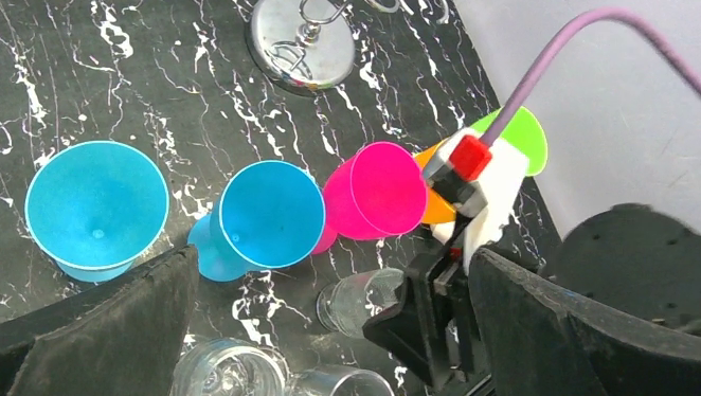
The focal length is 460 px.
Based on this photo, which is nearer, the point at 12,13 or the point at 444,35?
the point at 12,13

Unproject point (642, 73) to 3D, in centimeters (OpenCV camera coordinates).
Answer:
(38.9, -16.6, 61.5)

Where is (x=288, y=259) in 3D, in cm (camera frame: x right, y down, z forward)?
(-4.8, 4.8, 35.1)

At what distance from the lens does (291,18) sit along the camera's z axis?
0.57m

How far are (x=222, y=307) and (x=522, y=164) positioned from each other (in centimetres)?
33.3

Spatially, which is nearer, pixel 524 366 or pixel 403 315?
pixel 524 366

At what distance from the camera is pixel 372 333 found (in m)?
0.35

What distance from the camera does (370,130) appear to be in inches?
24.31

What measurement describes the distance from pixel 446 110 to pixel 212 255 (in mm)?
415

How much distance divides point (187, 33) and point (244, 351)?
383 mm

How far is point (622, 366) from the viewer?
0.07 metres

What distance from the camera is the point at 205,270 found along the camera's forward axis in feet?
1.53

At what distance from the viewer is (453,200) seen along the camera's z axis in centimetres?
25.5

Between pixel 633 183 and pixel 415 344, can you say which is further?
pixel 633 183

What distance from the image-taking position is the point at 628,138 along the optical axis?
2.148ft

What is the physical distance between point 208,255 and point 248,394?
0.19m

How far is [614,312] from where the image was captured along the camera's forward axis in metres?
0.09

